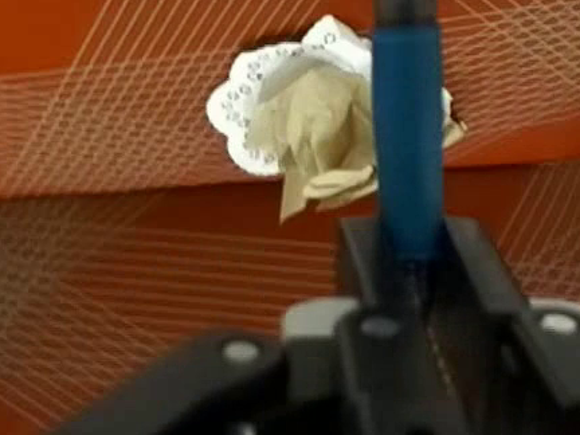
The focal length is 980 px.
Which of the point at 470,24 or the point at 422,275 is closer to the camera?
the point at 422,275

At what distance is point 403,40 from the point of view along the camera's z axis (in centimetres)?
15.5

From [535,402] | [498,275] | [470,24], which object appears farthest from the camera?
[470,24]

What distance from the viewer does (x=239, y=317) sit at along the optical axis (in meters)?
1.001

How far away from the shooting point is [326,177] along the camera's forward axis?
0.899 meters

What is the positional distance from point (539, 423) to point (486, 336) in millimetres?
19

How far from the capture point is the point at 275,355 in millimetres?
121

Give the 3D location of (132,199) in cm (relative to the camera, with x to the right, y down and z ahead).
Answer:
(-17.1, -2.0, 105.2)

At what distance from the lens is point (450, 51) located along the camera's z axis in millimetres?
910

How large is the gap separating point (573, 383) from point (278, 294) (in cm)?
89.8

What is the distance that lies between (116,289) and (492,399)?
0.896 meters

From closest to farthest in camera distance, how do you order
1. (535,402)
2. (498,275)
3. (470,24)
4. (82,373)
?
(535,402) → (498,275) → (470,24) → (82,373)

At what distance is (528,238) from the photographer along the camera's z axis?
1047mm

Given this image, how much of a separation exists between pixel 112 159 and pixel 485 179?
0.403 metres

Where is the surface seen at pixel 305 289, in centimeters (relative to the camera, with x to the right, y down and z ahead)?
(1.5, 7.3, 101.4)

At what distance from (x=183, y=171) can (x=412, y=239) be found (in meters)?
0.871

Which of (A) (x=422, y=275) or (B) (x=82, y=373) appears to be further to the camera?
(B) (x=82, y=373)

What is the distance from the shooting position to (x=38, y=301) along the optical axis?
1.001m

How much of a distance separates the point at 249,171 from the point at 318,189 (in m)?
0.124

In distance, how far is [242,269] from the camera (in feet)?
3.354

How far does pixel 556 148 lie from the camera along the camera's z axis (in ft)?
3.475

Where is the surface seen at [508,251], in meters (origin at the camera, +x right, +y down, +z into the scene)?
(0.224, 0.035, 1.038)
